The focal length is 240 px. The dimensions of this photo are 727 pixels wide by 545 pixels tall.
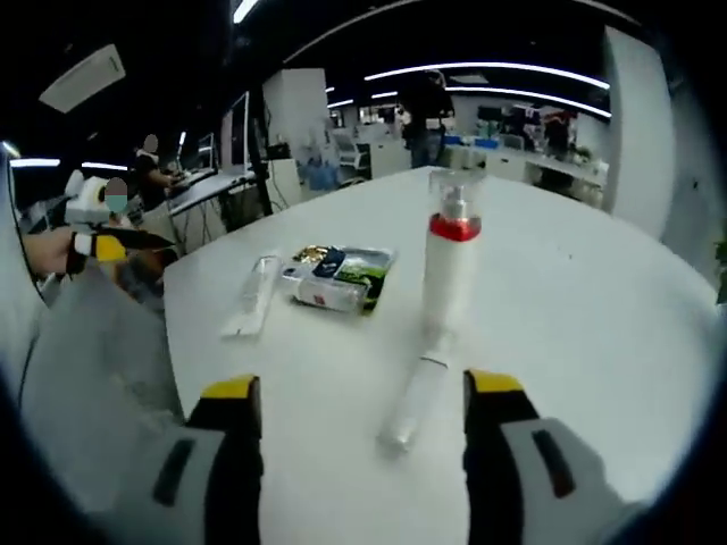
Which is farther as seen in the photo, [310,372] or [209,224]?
[209,224]

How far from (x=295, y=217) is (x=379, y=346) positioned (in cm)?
46.6

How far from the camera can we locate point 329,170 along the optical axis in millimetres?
3384

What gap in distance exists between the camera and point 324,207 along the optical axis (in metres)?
0.636

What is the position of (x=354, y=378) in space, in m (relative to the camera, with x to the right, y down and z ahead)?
(-0.006, 0.100, 0.208)

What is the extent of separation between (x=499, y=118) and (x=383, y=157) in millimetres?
3422

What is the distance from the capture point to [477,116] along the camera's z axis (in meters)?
4.050

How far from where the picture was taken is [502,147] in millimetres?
2390

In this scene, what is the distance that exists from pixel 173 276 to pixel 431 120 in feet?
7.501

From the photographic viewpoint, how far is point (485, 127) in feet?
13.242

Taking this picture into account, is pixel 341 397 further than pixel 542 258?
No

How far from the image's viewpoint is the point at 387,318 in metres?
0.270

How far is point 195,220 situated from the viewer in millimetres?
1559

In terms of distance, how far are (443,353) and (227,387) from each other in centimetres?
17.1

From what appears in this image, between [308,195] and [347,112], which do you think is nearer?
[308,195]

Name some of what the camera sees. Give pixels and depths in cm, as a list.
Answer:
- white pump bottle [451,261]: 17.9 cm

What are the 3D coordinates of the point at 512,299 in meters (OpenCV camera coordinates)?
(0.198, 0.036, 0.266)

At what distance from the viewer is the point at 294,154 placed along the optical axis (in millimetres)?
3982
